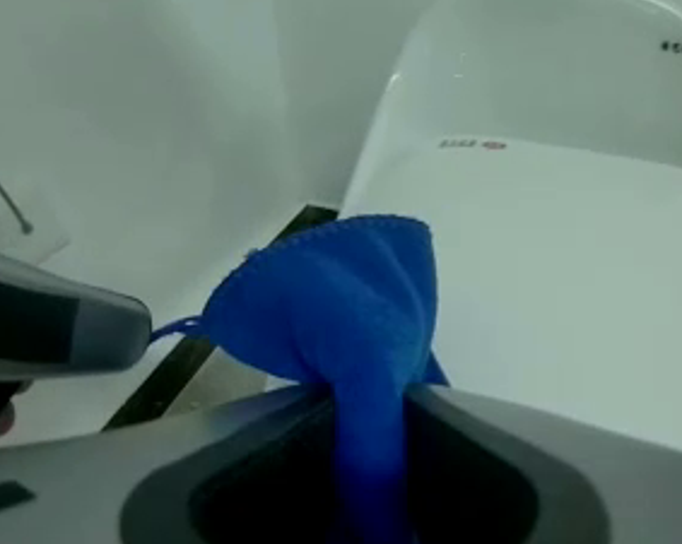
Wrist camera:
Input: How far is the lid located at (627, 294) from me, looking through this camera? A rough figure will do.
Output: 0.18 m
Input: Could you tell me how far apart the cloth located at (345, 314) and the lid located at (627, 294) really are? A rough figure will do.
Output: 0.18 m
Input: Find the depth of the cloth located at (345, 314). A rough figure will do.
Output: 0.11 m
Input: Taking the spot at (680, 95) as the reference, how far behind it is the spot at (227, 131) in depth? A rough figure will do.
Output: 0.40 m
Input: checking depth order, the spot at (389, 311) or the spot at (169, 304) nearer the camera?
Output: the spot at (389, 311)
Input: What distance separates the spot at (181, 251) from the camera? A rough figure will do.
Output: 0.64 m
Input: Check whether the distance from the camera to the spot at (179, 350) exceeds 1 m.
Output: no
